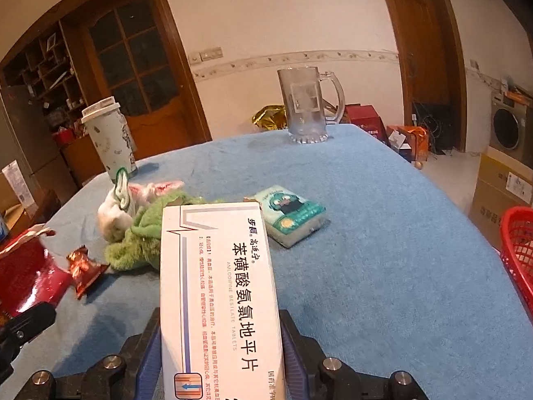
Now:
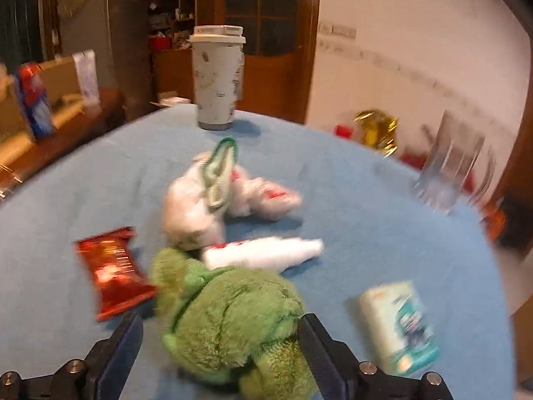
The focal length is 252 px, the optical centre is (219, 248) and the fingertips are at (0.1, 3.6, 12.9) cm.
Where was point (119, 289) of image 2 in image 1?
[84, 274]
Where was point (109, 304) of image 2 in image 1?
[81, 285]
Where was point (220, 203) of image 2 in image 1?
[126, 203]
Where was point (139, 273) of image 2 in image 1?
[94, 261]
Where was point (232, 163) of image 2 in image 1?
[127, 180]
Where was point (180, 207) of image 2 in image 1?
[104, 215]
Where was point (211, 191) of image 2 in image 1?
[119, 199]
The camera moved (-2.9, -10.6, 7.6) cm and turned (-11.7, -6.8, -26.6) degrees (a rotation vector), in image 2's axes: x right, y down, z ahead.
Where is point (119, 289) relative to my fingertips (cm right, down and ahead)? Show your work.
Same point in image 1: (84, 274)
Lens distortion: too large to triangulate
Depth ≈ 15.5 cm
Right of the camera ≈ -6.6 cm
Down from the camera ≈ 2.7 cm
From the fingertips = (right, down, depth) - fingertips = (-6.6, 2.7, 15.5) - (0.1, 3.6, 12.9) = (-6.7, -0.9, 2.6) cm
If I closed now, would that point be between the fingertips? no
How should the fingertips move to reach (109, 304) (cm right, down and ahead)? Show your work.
Same point in image 1: (81, 285)
Lens distortion: too large to triangulate
Depth ≈ 15.3 cm
Right of the camera ≈ -7.3 cm
Down from the camera ≈ 3.7 cm
From the fingertips = (right, down, depth) - fingertips = (-7.3, 3.7, 15.3) - (0.1, 3.6, 12.9) = (-7.4, 0.1, 2.4) cm
If I closed now, would that point be between the fingertips? no
